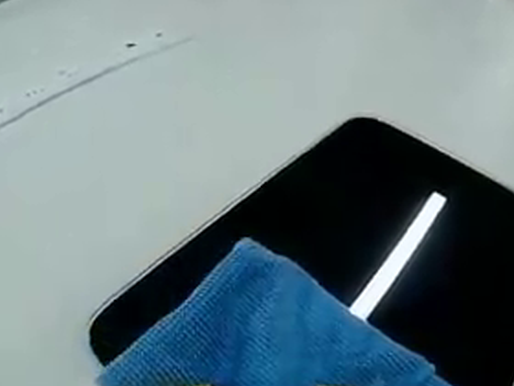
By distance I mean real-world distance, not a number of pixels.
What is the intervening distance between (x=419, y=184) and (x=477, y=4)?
730 millimetres

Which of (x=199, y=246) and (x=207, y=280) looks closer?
(x=207, y=280)

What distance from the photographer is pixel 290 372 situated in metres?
0.121

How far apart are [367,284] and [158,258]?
9.8 cm

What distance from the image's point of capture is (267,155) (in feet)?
0.799

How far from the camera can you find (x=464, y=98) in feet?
1.055

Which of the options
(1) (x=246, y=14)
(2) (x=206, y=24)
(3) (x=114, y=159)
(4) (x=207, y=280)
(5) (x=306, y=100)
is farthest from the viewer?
(1) (x=246, y=14)

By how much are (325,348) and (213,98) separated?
0.713 ft

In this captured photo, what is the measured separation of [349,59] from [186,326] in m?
0.316

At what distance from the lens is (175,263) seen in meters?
0.175

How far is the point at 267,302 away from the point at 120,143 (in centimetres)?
16.6

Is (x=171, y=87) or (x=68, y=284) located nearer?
(x=68, y=284)

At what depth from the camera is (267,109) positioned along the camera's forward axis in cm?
28.4

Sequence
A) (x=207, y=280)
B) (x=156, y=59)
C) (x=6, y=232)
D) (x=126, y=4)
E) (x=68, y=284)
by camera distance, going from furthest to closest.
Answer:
(x=126, y=4)
(x=156, y=59)
(x=6, y=232)
(x=68, y=284)
(x=207, y=280)

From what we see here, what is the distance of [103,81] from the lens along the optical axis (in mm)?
321

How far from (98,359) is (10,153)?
18.8 cm

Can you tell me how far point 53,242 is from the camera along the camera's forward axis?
18.8cm

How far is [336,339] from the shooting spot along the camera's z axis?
0.435 feet

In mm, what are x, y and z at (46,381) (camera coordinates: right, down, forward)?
(-89, 78, 133)

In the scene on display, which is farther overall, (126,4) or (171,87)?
(126,4)

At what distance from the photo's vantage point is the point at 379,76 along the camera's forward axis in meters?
0.337

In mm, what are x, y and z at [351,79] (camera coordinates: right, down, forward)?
(83, -100, 327)

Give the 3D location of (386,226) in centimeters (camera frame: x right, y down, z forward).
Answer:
(6.7, 1.7, 19.4)
